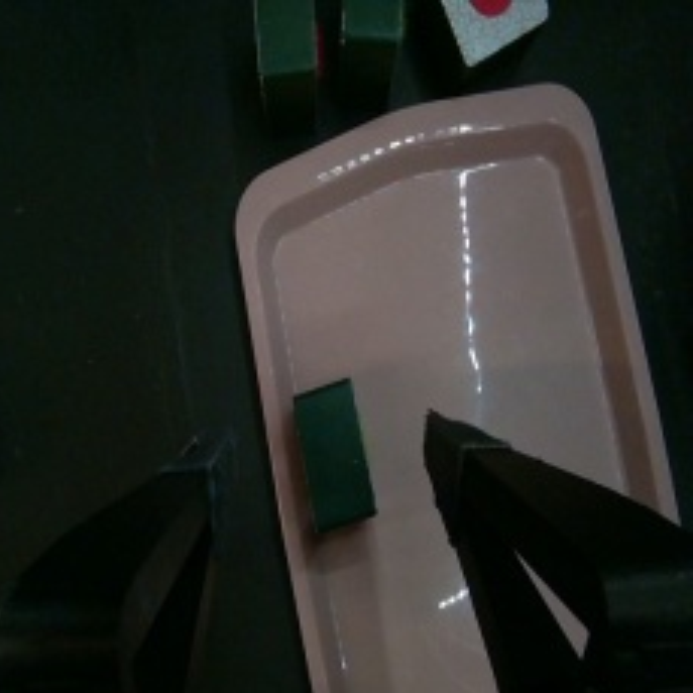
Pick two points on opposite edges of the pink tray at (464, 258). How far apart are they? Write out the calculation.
Physical size ≈ 14.9 cm
Opposite edges: (275, 474), (653, 403)
Size in pixels = √((653 - 275)² + (474 - 403)²) = 385 px
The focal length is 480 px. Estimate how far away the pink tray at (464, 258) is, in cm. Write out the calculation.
Distance from the camera = focal length × physical size / size in pixels = 480 × 14.9 / 385 = 18.6 cm
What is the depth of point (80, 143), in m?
0.200
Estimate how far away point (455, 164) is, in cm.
19.8
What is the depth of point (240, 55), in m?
0.202
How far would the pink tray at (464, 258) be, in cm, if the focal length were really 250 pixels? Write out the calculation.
Distance from the camera = focal length × physical size / size in pixels = 250 × 14.9 / 385 = 9.7 cm
